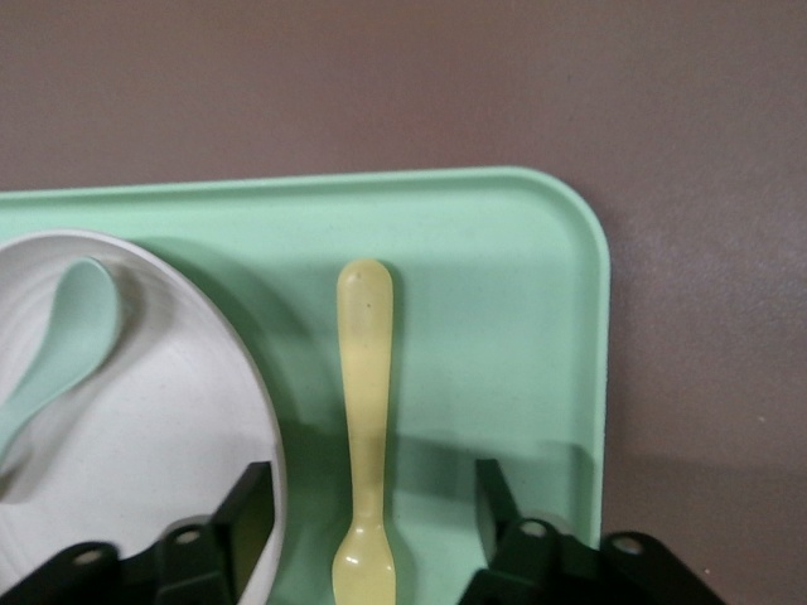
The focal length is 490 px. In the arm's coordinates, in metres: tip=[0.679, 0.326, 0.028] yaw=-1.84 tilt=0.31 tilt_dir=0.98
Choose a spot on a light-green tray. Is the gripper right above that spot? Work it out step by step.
Light-green tray: pixel (505, 315)
Spot straight below the gripper: (397, 457)
Offset right in the image ~ 0.041 m
Offset up in the image ~ 0.055 m
Image right, in the arm's axes = (cos(yaw), sin(yaw)) = (cos(-1.84), sin(-1.84)) = (-0.266, -0.964)
Image up, in the arm's axes = (-sin(yaw), cos(yaw)) = (0.964, -0.266)
Move = offset right * image right + offset up * image up = 0.041 * (-0.266, -0.964) + 0.055 * (0.964, -0.266) = (0.042, -0.054) m
Goal = tip + move = (0.679, 0.326) + (0.042, -0.054) = (0.721, 0.272) m
Distance to move = sqrt(0.042**2 + (-0.054)**2) = 0.068 m
Lined up (within 0.02 m)? 0.068 >= 0.02, so no
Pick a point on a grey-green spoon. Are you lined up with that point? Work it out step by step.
Grey-green spoon: pixel (57, 358)
Spot straight below the gripper: (397, 457)
Offset right in the image ~ -0.147 m
Offset up in the image ~ 0.036 m
Image right, in the arm's axes = (cos(yaw), sin(yaw)) = (cos(-1.84), sin(-1.84)) = (-0.266, -0.964)
Image up, in the arm's axes = (-sin(yaw), cos(yaw)) = (0.964, -0.266)
Move = offset right * image right + offset up * image up = -0.147 * (-0.266, -0.964) + 0.036 * (0.964, -0.266) = (0.074, 0.132) m
Goal = tip + move = (0.679, 0.326) + (0.074, 0.132) = (0.753, 0.458) m
Distance to move = sqrt(0.074**2 + 0.132**2) = 0.151 m
Lined up (within 0.02 m)? 0.151 >= 0.02, so no
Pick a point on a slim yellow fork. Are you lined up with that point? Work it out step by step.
Slim yellow fork: pixel (363, 378)
Spot straight below the gripper: (397, 457)
Offset right in the image ~ -0.012 m
Offset up in the image ~ 0.031 m
Image right, in the arm's axes = (cos(yaw), sin(yaw)) = (cos(-1.84), sin(-1.84)) = (-0.266, -0.964)
Image up, in the arm's axes = (-sin(yaw), cos(yaw)) = (0.964, -0.266)
Move = offset right * image right + offset up * image up = -0.012 * (-0.266, -0.964) + 0.031 * (0.964, -0.266) = (0.033, 0.003) m
Goal = tip + move = (0.679, 0.326) + (0.033, 0.003) = (0.712, 0.329) m
Distance to move = sqrt(0.033**2 + 0.003**2) = 0.033 m
Lined up (within 0.02 m)? 0.033 >= 0.02, so no
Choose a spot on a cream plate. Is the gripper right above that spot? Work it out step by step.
Cream plate: pixel (151, 417)
Spot straight below the gripper: (397, 457)
Offset right in the image ~ -0.113 m
Offset up in the image ~ 0.009 m
Image right, in the arm's axes = (cos(yaw), sin(yaw)) = (cos(-1.84), sin(-1.84)) = (-0.266, -0.964)
Image up, in the arm's axes = (-sin(yaw), cos(yaw)) = (0.964, -0.266)
Move = offset right * image right + offset up * image up = -0.113 * (-0.266, -0.964) + 0.009 * (0.964, -0.266) = (0.039, 0.107) m
Goal = tip + move = (0.679, 0.326) + (0.039, 0.107) = (0.718, 0.433) m
Distance to move = sqrt(0.039**2 + 0.107**2) = 0.114 m
Lined up (within 0.02 m)? 0.114 >= 0.02, so no
